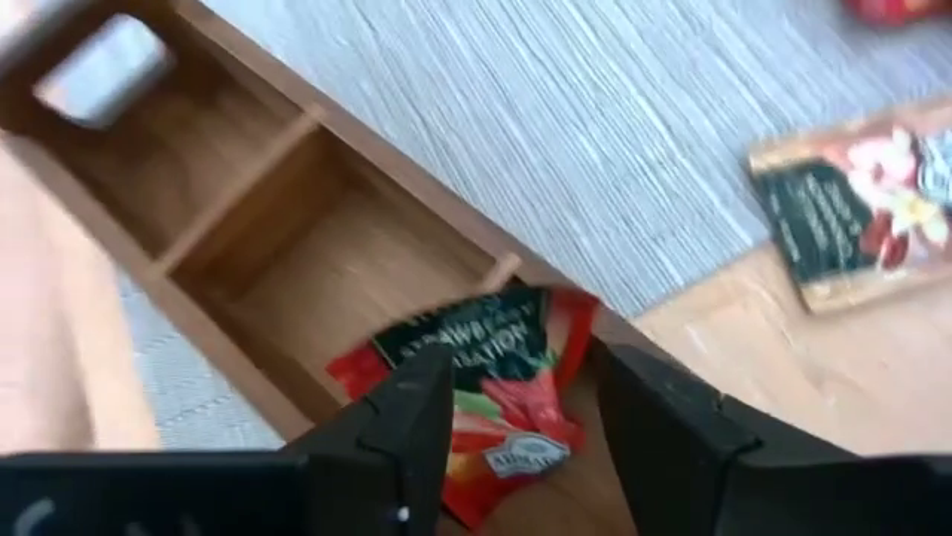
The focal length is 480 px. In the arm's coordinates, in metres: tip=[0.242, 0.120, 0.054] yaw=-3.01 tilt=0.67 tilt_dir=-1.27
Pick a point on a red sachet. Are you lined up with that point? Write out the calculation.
Red sachet: at (476, 389)
Spot straight below the gripper: (525, 355)
Gap right in the picture ~ -0.011 m
Gap up in the picture ~ -0.008 m
Picture right, in the arm's axes = (cos(yaw), sin(yaw)) = (cos(-3.01), sin(-3.01)) = (-0.991, -0.131)
Picture up, in the arm's axes = (-sin(yaw), cos(yaw)) = (0.131, -0.991)
Move = gap right * picture right + gap up * picture up = -0.011 * (-0.991, -0.131) + (-0.008) * (0.131, -0.991) = (0.010, 0.009) m
Target = tip + move = (0.242, 0.120) + (0.010, 0.009) = (0.252, 0.129) m
Distance to move = sqrt(0.010**2 + 0.009**2) = 0.013 m
Lined up (within 0.02 m)? 0.013 < 0.02, so yes
